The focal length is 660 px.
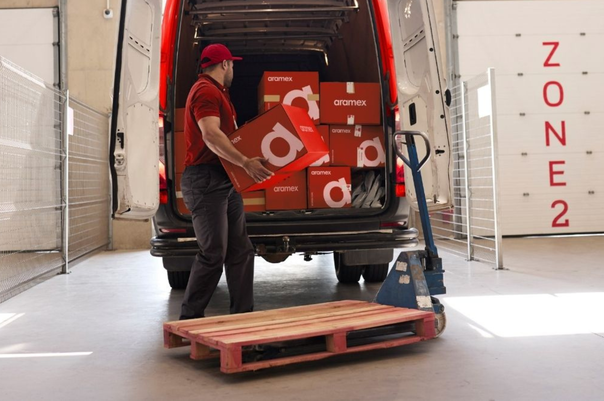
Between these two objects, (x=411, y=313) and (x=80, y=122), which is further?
(x=80, y=122)

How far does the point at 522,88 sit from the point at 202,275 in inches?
319

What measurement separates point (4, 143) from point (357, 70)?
3.12m

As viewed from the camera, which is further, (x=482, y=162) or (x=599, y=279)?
(x=482, y=162)

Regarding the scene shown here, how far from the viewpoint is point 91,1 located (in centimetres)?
1020

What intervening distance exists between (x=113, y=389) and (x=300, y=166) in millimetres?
1670

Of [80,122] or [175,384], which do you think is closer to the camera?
[175,384]

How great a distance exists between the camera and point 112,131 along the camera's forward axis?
408 cm

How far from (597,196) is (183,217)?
26.7 feet

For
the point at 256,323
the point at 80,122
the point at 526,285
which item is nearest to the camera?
the point at 256,323

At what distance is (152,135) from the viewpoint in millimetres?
4230

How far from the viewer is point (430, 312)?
3656 mm

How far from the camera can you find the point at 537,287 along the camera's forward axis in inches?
222

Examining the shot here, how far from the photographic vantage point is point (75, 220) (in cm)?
867

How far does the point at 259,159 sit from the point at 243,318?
908 mm

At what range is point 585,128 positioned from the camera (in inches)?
413

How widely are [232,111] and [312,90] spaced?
108cm

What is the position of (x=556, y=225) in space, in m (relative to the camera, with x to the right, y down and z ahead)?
(4.02, 0.40, 10.38)

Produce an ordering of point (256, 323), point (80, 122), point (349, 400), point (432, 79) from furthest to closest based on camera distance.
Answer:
point (80, 122), point (432, 79), point (256, 323), point (349, 400)

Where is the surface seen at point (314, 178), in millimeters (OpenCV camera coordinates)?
(96, -166, 4922)

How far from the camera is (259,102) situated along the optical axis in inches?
215

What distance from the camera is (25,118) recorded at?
6.34 metres

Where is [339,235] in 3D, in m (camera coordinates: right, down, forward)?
(0.26, 0.24, 4.58)
